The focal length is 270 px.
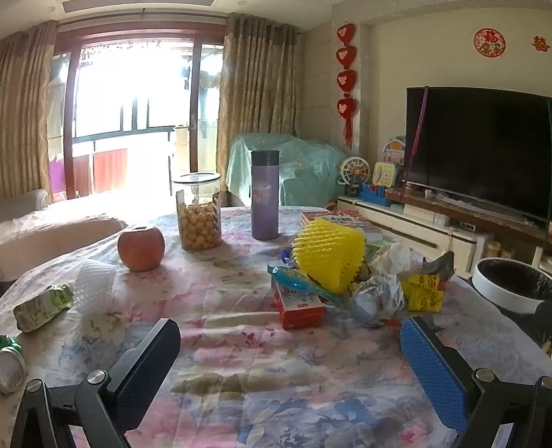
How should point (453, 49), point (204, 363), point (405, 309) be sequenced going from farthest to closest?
point (453, 49) > point (405, 309) > point (204, 363)

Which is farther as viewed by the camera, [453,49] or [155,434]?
[453,49]

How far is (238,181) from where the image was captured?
229.7 cm

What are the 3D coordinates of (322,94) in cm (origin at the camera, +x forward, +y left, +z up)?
(240.7, -44.2, 129.4)

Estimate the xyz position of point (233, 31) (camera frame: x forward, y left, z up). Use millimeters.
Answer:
(2049, 431, 1864)

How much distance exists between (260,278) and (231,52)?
2.455 m

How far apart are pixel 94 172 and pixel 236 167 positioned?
2.008m

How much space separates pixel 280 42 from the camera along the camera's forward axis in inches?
91.62

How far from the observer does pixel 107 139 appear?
2791mm

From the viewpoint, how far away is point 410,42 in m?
1.498

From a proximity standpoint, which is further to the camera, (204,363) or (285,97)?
(285,97)

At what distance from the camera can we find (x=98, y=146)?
107.41 inches

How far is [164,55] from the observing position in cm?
249.4

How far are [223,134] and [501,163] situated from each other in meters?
2.194

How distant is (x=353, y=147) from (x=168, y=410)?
219.8cm

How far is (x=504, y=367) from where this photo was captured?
0.587 ft

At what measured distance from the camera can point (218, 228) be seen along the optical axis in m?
0.516
